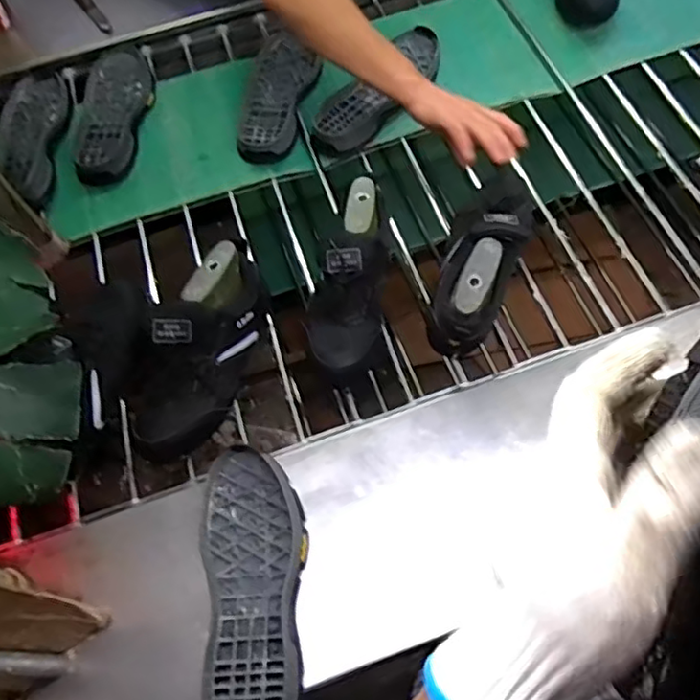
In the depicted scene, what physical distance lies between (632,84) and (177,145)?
2.483 ft

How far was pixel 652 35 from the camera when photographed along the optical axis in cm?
104.7

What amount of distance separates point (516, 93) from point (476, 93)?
0.066 m

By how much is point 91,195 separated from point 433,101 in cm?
54.7

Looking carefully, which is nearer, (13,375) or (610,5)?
(13,375)

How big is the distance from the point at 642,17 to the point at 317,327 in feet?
2.761

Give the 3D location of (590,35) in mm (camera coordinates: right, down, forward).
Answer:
(405, -529, 1036)

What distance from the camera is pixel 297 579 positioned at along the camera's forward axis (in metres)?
0.645

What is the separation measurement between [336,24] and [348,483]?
1.961 feet

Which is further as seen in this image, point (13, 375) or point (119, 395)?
point (119, 395)

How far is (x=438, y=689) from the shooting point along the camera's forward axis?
26.3 centimetres

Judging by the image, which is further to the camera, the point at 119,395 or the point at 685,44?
the point at 685,44

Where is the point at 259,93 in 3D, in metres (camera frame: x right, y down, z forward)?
(-0.150, -0.423, 1.028)

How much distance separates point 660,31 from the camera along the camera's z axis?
3.448 ft

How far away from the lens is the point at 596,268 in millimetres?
1225

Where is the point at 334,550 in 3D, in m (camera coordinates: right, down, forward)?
(-0.017, 0.218, 0.677)

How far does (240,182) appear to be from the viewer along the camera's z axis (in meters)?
0.967

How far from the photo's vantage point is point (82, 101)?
3.494 feet

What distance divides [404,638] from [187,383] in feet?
1.244

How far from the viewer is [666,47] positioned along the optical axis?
1.033 meters

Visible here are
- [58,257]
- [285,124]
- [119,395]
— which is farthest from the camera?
[285,124]

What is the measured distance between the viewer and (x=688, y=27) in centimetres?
105.3

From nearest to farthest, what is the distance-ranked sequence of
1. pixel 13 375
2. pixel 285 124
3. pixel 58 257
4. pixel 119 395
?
pixel 13 375, pixel 119 395, pixel 58 257, pixel 285 124
